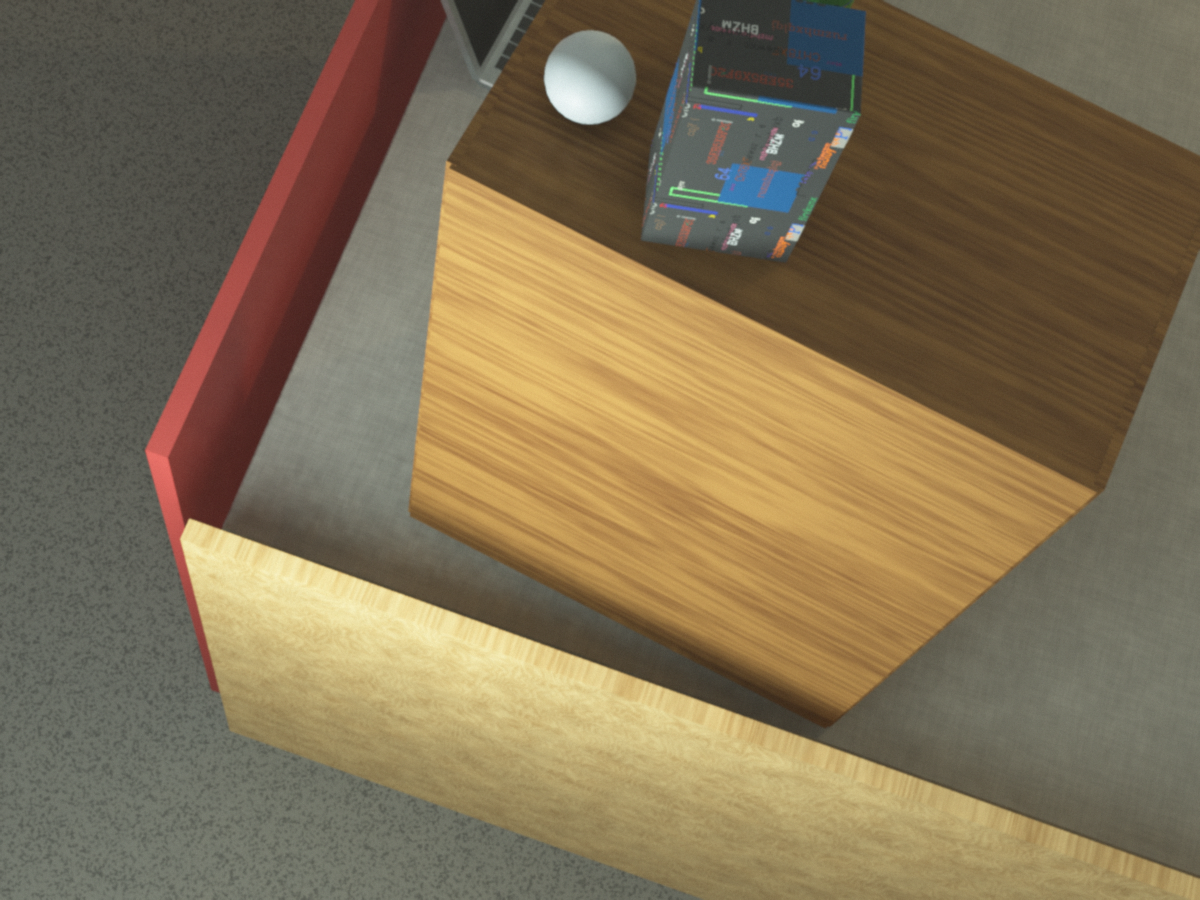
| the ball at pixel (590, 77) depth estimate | 42.8 in |
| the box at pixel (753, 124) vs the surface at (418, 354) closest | The box at pixel (753, 124) |
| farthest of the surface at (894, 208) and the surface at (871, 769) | The surface at (871, 769) |
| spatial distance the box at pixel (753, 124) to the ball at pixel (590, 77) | 5.9 in |
